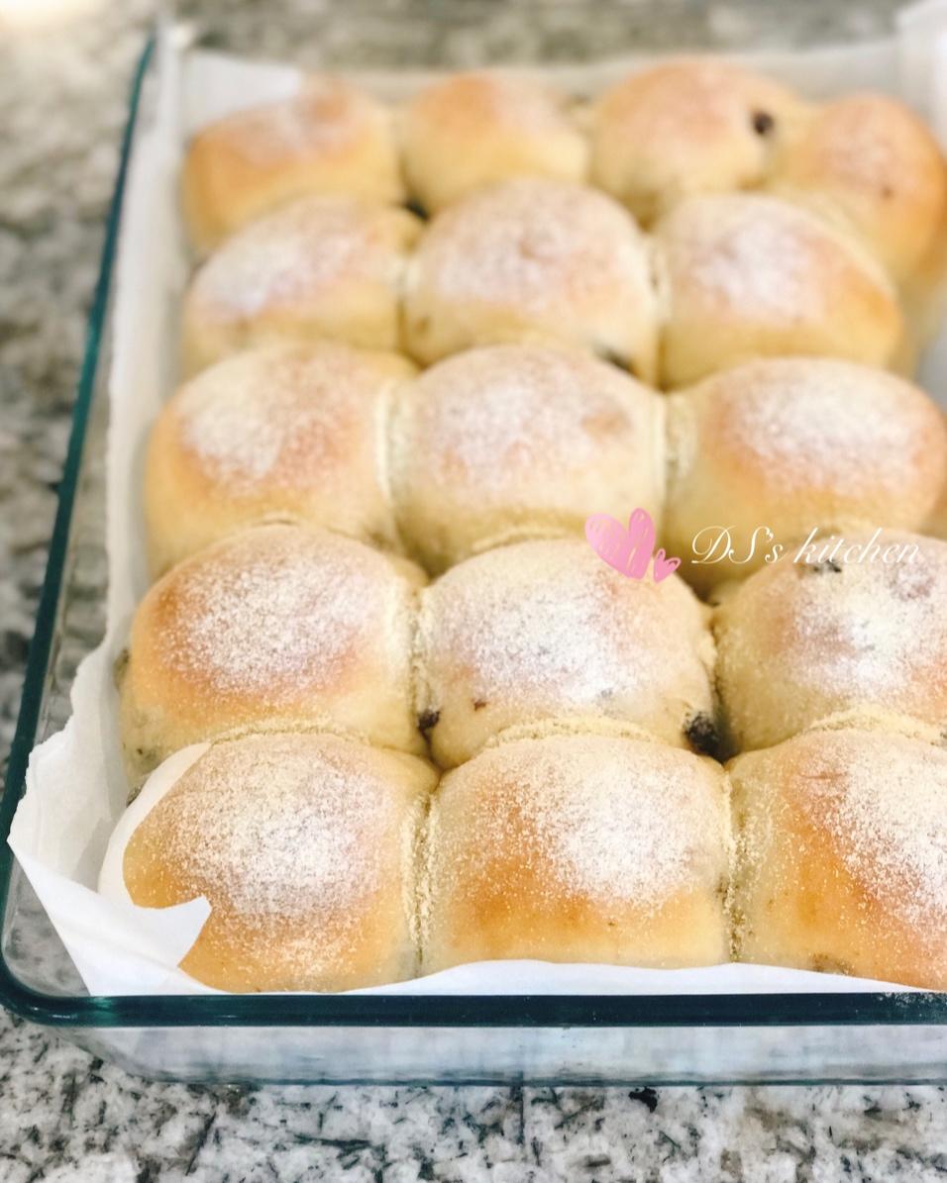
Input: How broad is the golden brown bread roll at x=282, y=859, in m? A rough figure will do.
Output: 0.07
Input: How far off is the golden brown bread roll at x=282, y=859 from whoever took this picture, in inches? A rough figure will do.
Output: 16
